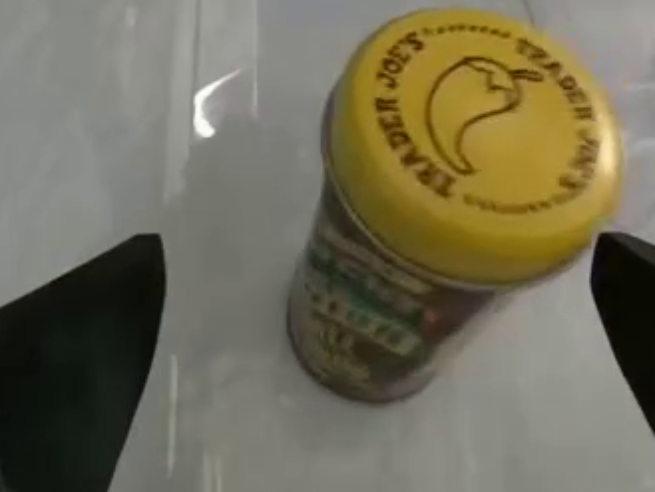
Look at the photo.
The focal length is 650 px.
> How far do the arm's fingertips sit from the yellow-lidded spice jar at (x=466, y=192) in inches? A rough figure will do. Answer in a sentence.
The Euclidean distance from the gripper fingertips to the yellow-lidded spice jar at (x=466, y=192) is 1 in.
